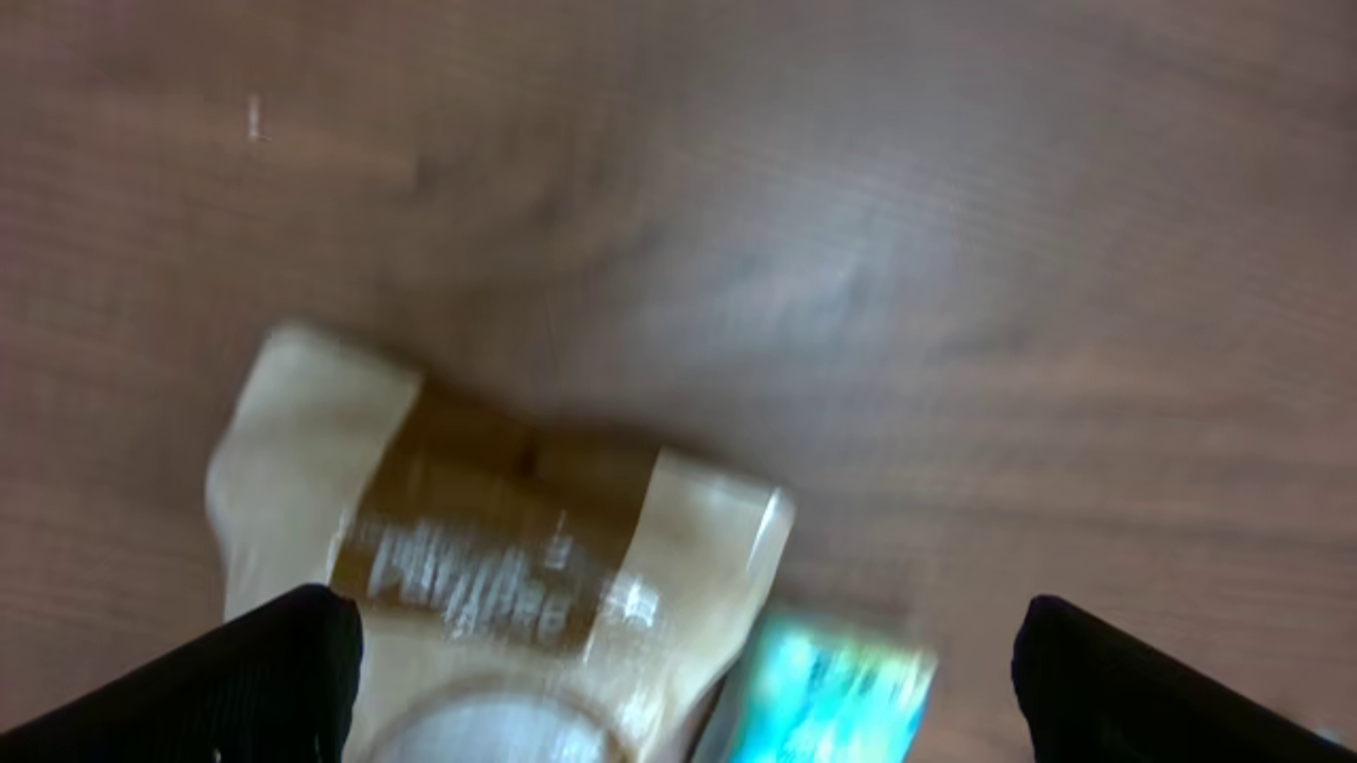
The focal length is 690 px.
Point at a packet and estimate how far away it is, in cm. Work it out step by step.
Position in the image: (548, 558)
Edges: (209, 504), (717, 676)
Span in the image = √((717 - 209)² + (676 - 504)²) = 536 px
True span ≈ 14.7 cm
Distance = focal length · true span / span in the image = 690 · 14.7 / 536 = 18.9 cm
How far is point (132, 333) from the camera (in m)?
0.19
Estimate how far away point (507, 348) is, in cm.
19.9
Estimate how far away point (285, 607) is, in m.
0.08
